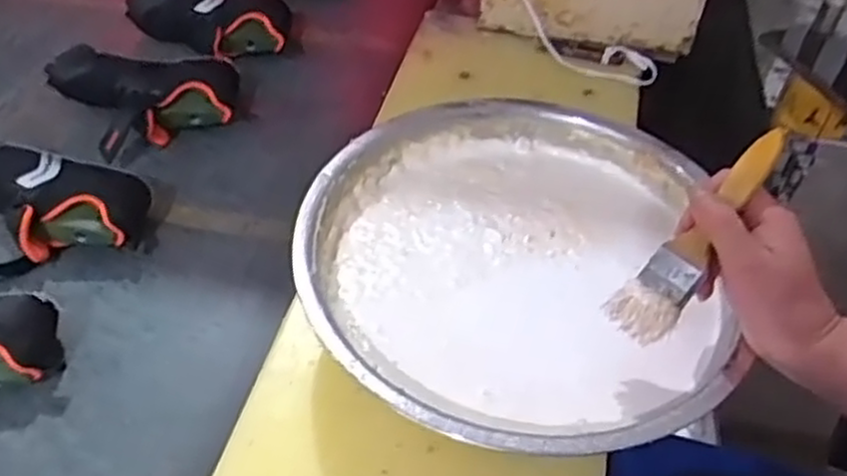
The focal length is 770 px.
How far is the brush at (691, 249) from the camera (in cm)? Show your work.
Edge pixels: (786, 131), (611, 321)
Real size across the view ~ 16.5 cm
Size in pixels = sqrt((786 - 611)**2 + (321 - 131)**2) = 258 px
Distance = focal length * real size / size in pixels = 770 * 16.5 / 258 = 49.2 cm
